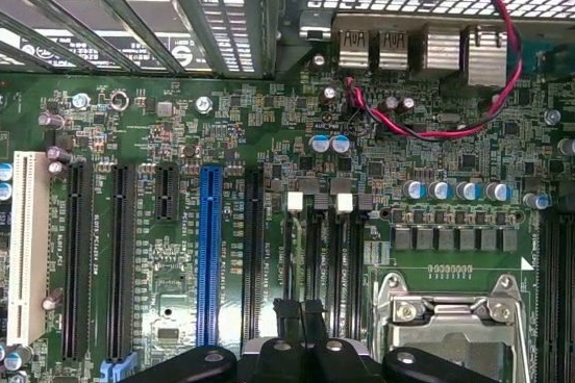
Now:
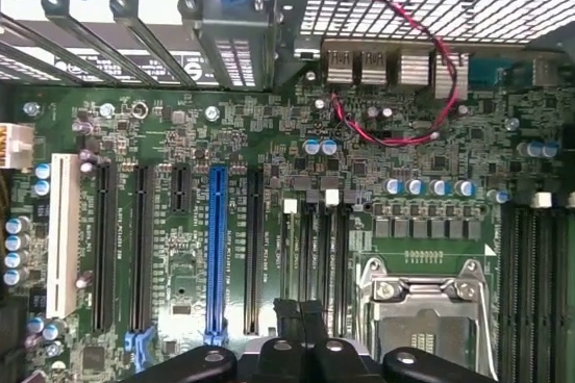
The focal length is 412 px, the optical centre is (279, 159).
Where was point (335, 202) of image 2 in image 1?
[349, 208]
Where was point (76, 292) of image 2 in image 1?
[44, 314]
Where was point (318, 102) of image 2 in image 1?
[327, 91]
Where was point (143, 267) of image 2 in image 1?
[122, 284]
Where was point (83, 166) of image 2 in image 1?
[52, 165]
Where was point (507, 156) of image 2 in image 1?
[547, 155]
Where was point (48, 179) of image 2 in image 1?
[10, 181]
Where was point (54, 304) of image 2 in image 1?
[16, 329]
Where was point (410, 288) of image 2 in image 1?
[435, 309]
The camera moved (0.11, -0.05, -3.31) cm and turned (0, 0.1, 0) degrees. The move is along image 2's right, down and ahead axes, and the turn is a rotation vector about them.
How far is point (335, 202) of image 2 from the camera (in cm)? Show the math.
Match in image 1: (349, 208)
Lens distortion: small
Without the rotation = (349, 208) rotated by (0, -0.1, 0) degrees = (348, 208)
Parallax in x = 348 - 335 = 13 px
Pixels from centre = 348 - 279 = 69 px
Depth = (focal length * move right - pixels from centre * move ahead) / parallax = (412 * 0.11 - 69 * (-3.31)) / 13 = (45.32 - (-228.39)) / 13 = 273.71 / 13 = 21.1 cm
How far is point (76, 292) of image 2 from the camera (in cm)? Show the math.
Match in image 1: (44, 314)
Lens distortion: small
Without the rotation = (44, 314) rotated by (0, -0.1, 0) degrees = (43, 314)
Parallax in x = 43 - 76 = -33 px
Pixels from centre = 43 - 279 = -236 px
Depth = (focal length * move right - pixels from centre * move ahead) / parallax = (412 * 0.11 - (-236) * (-3.31)) / (-33) = (45.32 - 781.16) / (-33) = -735.84 / (-33) = 22.3 cm
